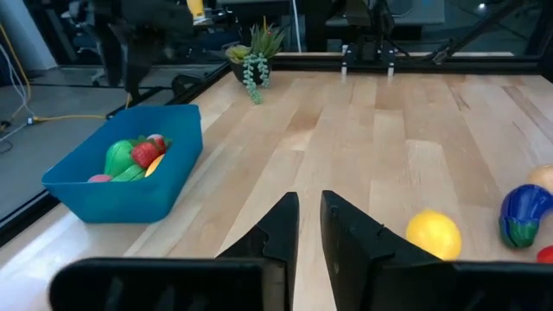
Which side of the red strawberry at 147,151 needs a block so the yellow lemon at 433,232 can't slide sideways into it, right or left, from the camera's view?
Right.
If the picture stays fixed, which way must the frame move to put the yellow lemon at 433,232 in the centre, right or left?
Right.
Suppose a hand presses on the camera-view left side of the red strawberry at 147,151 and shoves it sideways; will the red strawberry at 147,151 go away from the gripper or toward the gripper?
Toward the gripper.
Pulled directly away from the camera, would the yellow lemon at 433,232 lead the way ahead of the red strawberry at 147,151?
No.
